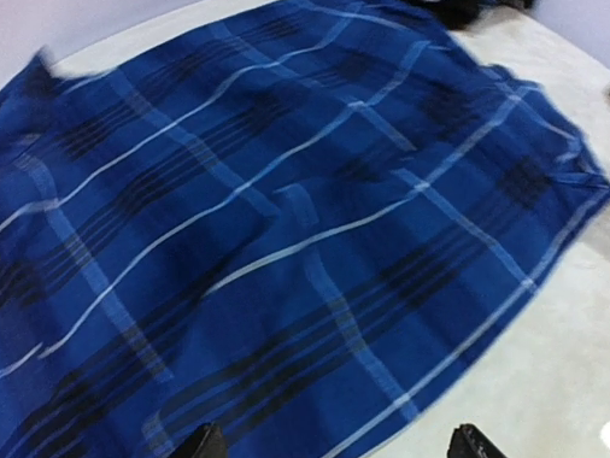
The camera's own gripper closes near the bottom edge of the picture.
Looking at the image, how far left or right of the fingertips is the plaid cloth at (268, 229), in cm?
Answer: About 3.5 cm left.
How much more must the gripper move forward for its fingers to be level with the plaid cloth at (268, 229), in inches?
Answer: 4.9 in.
